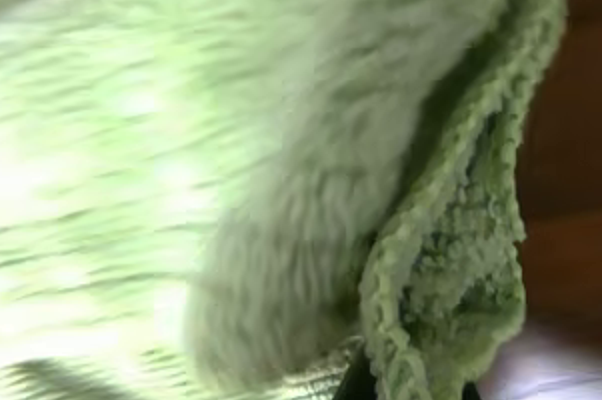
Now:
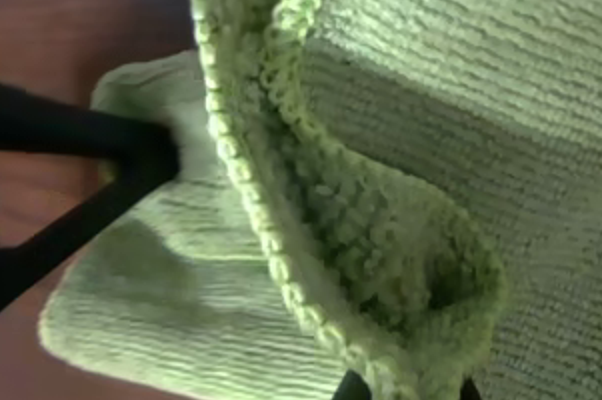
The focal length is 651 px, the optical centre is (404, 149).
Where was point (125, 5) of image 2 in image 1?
out of view
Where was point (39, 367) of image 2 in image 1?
out of view
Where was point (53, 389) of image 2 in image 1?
out of view
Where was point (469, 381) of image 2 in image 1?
on the gripper
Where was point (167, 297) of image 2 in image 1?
out of view
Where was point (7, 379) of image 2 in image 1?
out of view
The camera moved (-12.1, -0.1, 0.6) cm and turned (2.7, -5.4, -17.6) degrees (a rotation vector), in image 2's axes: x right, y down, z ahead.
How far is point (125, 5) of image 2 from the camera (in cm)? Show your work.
Match in image 1: out of view, so can't triangulate
Depth by eye ≈ 23.1 cm
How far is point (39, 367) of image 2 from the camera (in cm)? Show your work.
Match in image 1: out of view, so can't triangulate
Depth by eye ≈ 23.7 cm
